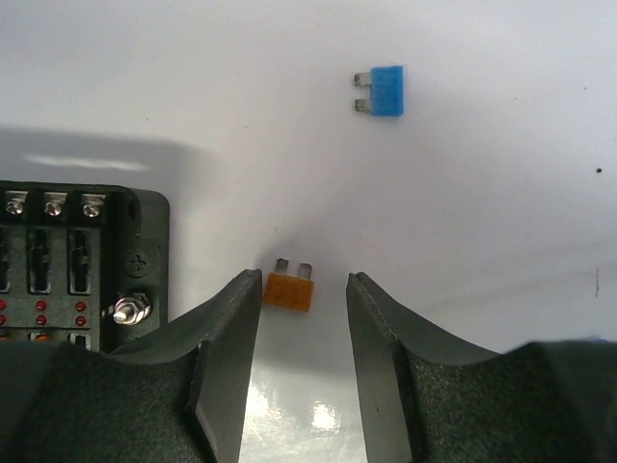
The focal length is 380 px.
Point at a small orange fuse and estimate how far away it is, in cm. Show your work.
Location: (287, 291)
Endpoints: (267, 279), (313, 289)
Size in the image = √((313 - 267)² + (289 - 279)²) = 47 px
True size ≈ 1.8 cm
Distance from the camera = focal length × true size / size in the image = 380 × 1.8 / 47 = 14.6 cm
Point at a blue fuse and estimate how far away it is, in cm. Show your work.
Location: (387, 101)
Endpoints: (378, 67), (379, 115)
Size in the image = √((379 - 378)² + (115 - 67)²) = 48 px
True size ≈ 1.9 cm
Distance from the camera = focal length × true size / size in the image = 380 × 1.9 / 48 = 15.0 cm
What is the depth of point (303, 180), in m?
0.150
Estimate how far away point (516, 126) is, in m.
0.155
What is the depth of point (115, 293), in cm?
13.3
